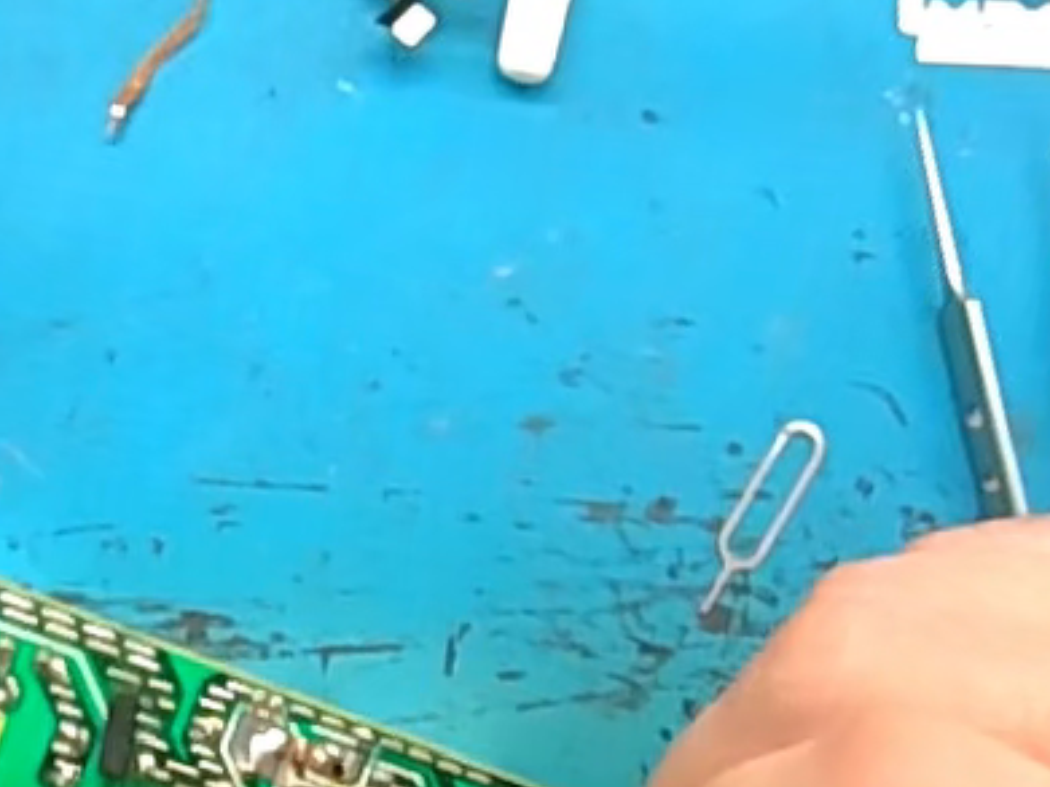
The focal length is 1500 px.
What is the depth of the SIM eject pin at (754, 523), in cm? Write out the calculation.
Endpoints: (815, 420), (700, 619)
Actual size ≈ 3.4 cm
Apparent size = sqrt((815 - 700)^2 + (619 - 420)^2) = 230 px
Distance = focal length * actual size / apparent size = 1500 * 3.4 / 230 = 22.2 cm
